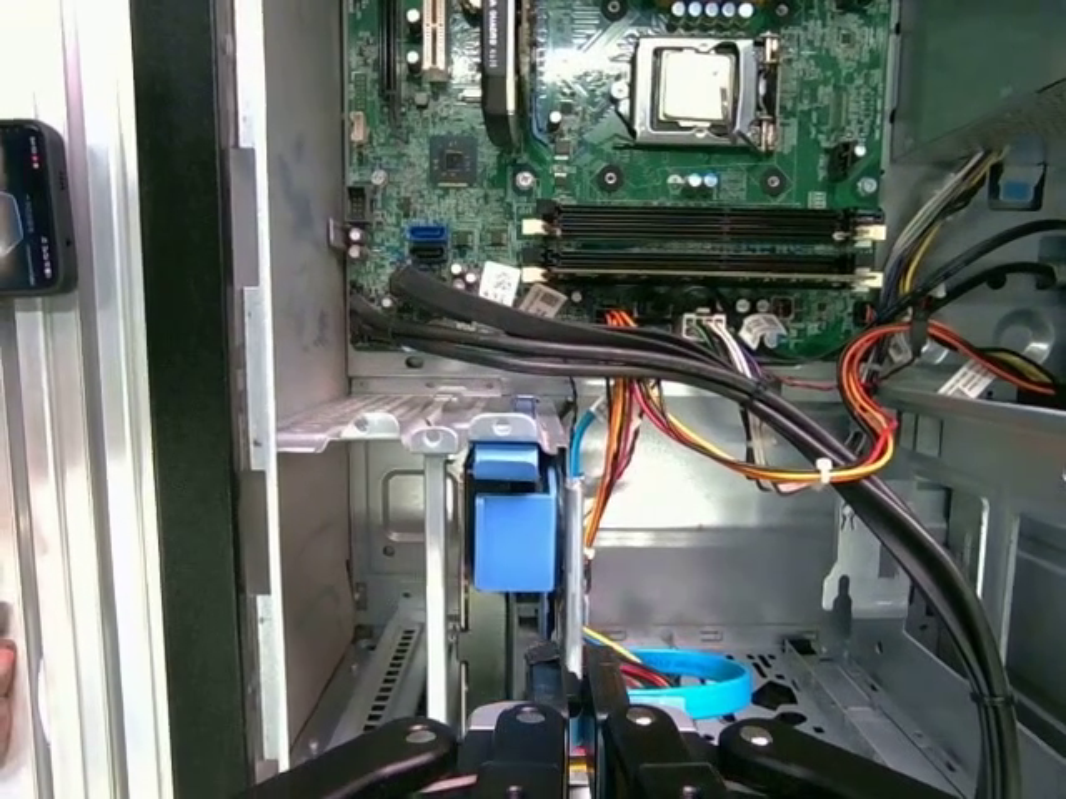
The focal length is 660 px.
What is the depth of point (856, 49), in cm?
29.4
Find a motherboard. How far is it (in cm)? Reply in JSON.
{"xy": [575, 158], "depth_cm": 29.7}
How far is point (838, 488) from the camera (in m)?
0.24
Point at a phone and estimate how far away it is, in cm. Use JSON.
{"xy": [39, 267], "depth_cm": 30.4}
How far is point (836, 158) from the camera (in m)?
0.29
